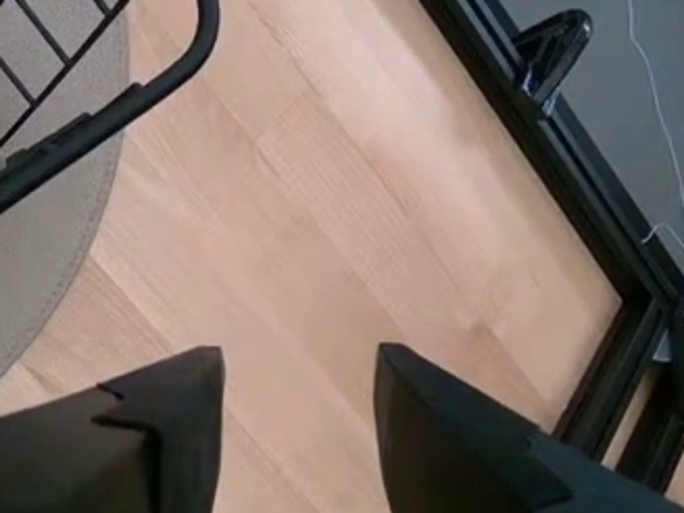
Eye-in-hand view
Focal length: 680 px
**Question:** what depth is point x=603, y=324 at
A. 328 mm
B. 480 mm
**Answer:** B. 480 mm

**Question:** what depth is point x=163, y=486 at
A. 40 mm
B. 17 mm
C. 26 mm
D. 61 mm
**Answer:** D. 61 mm

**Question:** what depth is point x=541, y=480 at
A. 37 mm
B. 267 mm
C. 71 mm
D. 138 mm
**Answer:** C. 71 mm

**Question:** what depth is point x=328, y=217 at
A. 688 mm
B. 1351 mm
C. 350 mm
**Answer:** C. 350 mm

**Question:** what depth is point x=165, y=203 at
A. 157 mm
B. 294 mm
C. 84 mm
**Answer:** B. 294 mm

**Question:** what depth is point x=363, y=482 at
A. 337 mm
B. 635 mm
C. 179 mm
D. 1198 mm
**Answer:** A. 337 mm

